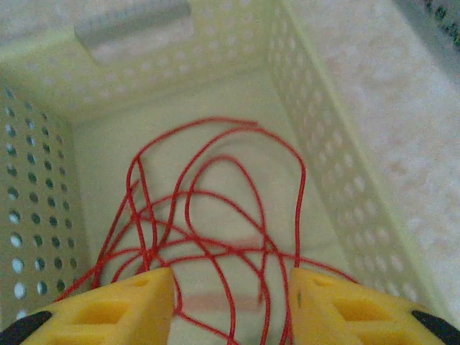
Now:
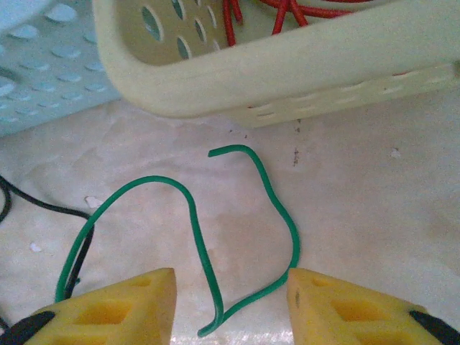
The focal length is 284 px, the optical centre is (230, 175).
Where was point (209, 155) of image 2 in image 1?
out of view
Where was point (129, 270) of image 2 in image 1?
out of view
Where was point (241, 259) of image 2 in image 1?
out of view
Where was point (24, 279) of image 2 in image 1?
out of view
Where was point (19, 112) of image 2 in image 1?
out of view
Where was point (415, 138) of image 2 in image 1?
out of view
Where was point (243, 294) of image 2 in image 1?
out of view
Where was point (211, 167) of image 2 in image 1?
out of view
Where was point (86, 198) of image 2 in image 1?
out of view
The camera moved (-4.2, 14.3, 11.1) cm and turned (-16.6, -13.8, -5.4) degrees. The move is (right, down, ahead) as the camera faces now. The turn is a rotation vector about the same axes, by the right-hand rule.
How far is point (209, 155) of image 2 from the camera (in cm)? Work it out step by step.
In image 1: out of view, so can't triangulate
Estimated depth ~ 13.8 cm
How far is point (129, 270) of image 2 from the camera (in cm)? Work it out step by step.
In image 1: out of view, so can't triangulate
Estimated depth ~ 15.0 cm
